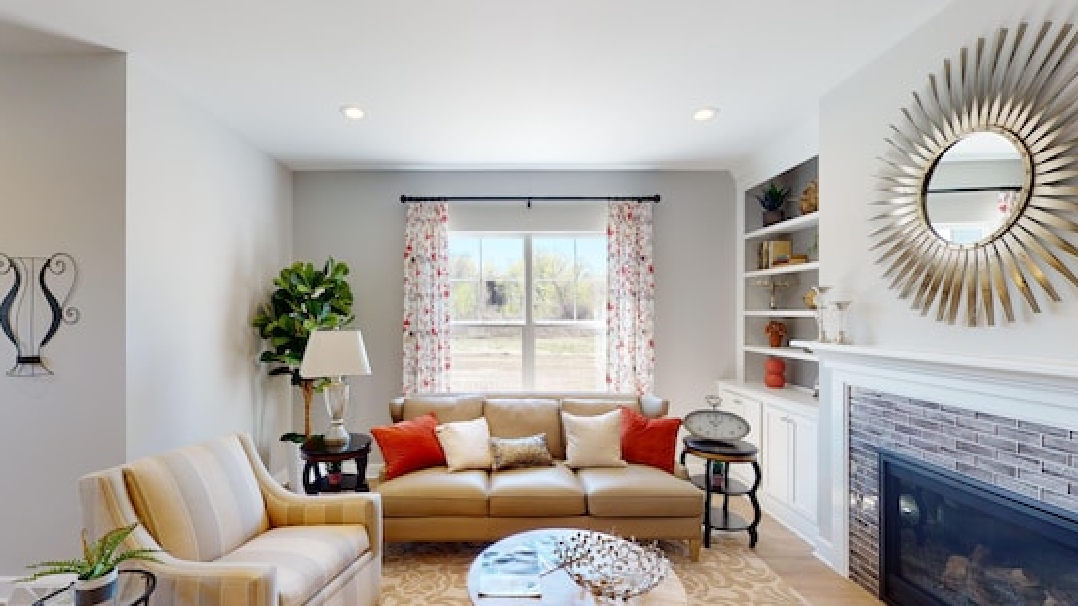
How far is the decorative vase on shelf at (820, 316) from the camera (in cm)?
316.6
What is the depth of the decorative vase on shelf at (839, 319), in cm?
306.6
